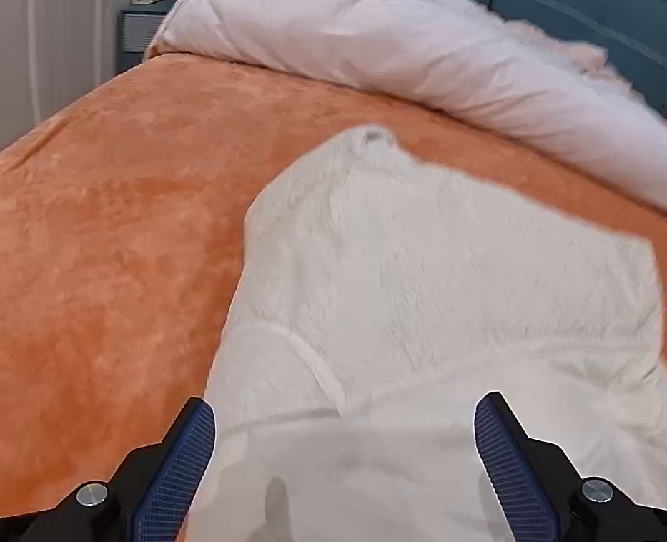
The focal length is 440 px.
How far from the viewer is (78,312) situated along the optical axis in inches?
12.82

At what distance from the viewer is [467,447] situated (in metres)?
0.173

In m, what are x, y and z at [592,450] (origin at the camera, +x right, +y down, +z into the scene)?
(0.133, 0.091, 0.186)

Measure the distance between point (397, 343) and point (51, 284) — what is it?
312 mm

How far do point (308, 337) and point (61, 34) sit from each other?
1.561 metres

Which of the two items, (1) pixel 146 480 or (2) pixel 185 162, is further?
(2) pixel 185 162

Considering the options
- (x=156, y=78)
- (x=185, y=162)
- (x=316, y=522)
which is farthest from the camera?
(x=156, y=78)

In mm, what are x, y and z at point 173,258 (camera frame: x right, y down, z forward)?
(-149, -13, 396)

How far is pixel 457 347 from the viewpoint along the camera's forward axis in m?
0.207

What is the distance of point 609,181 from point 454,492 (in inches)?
34.25

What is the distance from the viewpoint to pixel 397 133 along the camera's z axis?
725 millimetres

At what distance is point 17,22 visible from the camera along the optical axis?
35.85 inches

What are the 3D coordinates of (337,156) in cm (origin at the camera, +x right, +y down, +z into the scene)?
(0.2, -8.7, 33.1)

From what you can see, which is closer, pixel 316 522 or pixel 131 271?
pixel 316 522

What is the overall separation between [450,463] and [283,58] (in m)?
0.858

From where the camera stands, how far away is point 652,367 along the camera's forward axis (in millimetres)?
221

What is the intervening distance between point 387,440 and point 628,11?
1975 mm

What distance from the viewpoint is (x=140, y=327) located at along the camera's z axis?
0.330 metres

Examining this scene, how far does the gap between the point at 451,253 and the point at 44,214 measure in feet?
1.352

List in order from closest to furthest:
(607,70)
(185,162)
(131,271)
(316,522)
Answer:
(316,522), (131,271), (185,162), (607,70)

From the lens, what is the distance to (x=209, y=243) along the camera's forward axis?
421 millimetres

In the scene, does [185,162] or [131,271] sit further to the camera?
[185,162]

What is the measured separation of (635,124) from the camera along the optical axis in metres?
0.746
